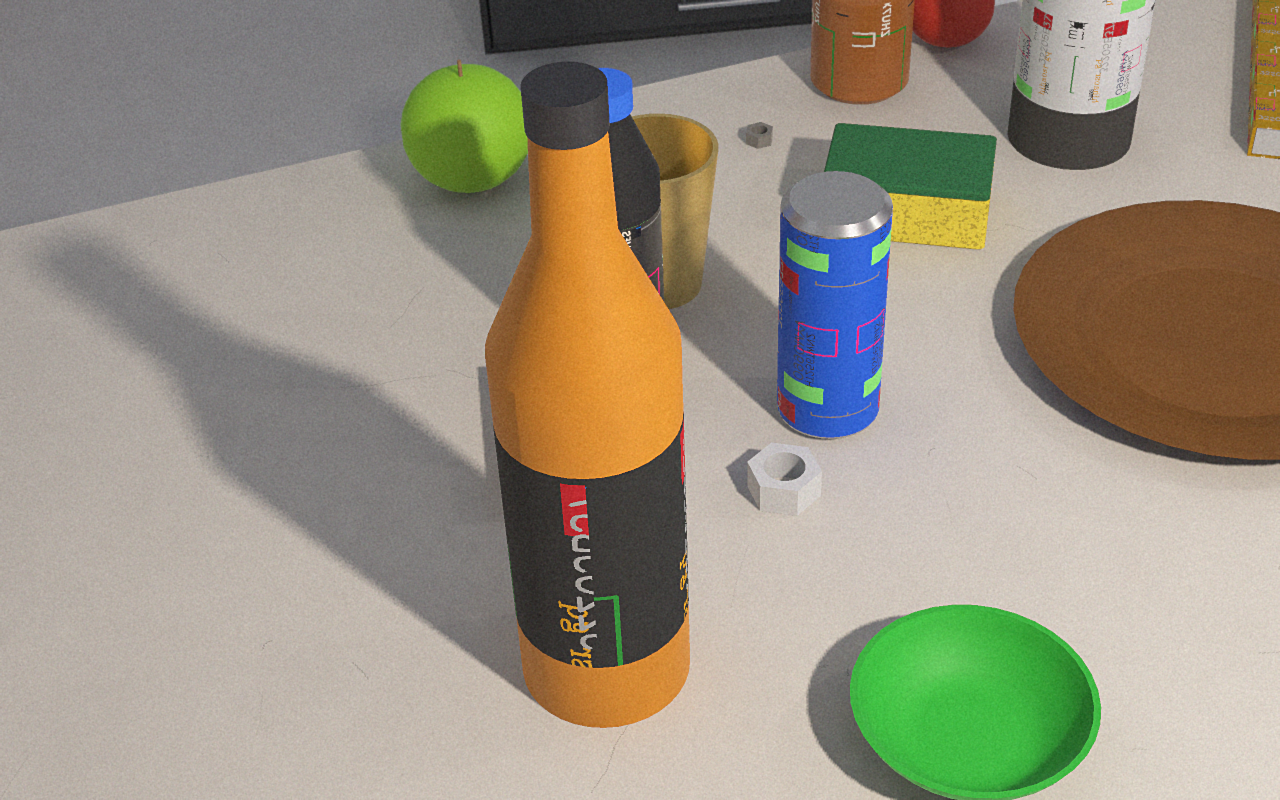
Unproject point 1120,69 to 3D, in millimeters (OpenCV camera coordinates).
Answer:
(282, -194, 1055)

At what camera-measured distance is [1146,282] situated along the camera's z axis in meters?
1.00

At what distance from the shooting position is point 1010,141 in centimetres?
112.2

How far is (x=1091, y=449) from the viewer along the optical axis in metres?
0.91

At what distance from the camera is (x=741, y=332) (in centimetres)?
99.1

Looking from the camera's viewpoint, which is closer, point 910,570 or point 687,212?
point 910,570

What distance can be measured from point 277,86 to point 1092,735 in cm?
247.5

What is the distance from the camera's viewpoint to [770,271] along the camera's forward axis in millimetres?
1032

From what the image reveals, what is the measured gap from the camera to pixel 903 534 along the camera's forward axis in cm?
86.9

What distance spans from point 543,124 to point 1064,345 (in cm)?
43.2

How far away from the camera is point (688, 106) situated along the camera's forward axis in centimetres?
116.9

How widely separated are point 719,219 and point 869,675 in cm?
37.6

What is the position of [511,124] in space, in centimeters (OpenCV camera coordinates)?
(-7.6, -16.3, 106.4)

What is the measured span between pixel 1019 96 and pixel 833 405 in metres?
0.30

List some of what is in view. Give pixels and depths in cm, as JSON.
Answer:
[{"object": "bowl", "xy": [975, 702], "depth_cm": 78.5}, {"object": "nut", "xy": [784, 491], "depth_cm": 87.2}]

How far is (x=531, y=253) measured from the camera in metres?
0.66

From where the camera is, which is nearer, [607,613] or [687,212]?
[607,613]

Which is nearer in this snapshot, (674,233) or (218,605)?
(218,605)
